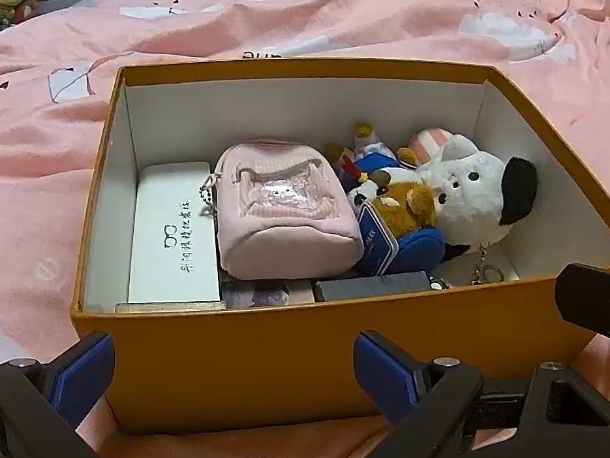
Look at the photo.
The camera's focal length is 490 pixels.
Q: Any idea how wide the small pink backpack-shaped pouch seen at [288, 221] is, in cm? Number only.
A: 8.5
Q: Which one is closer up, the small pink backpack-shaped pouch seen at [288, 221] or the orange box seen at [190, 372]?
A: orange box
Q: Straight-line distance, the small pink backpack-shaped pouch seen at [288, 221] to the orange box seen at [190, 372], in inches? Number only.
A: 4.8
